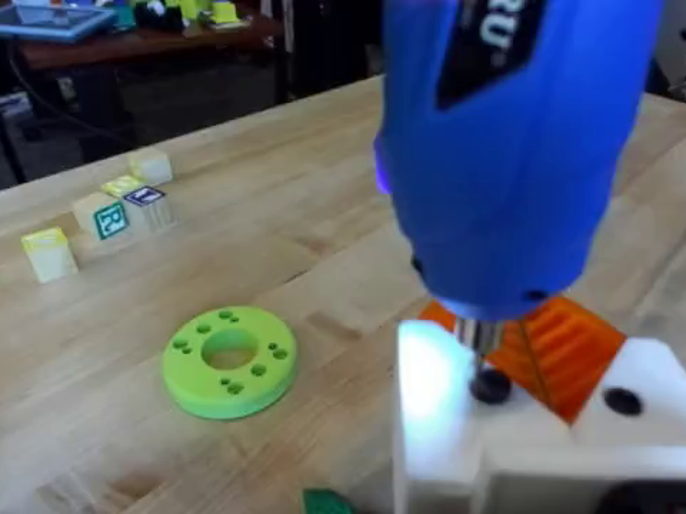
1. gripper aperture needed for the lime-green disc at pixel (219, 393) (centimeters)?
8.8 centimetres
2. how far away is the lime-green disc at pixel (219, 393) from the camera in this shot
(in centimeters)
33.3 centimetres
